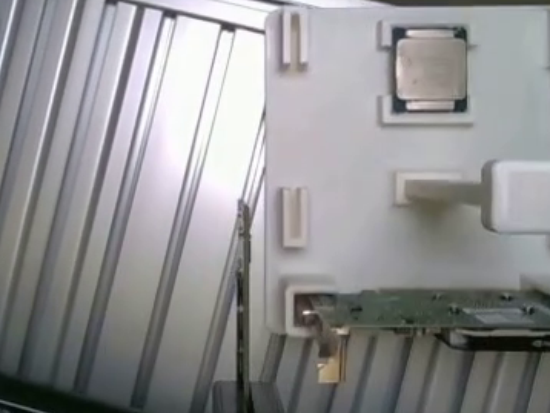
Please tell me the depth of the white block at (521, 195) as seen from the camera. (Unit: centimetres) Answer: 24.8
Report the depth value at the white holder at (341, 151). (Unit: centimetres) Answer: 38.7
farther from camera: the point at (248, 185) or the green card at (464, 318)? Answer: point at (248, 185)
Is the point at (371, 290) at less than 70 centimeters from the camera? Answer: yes
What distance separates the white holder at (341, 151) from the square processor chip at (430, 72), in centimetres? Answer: 7.1
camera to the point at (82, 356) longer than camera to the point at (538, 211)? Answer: yes
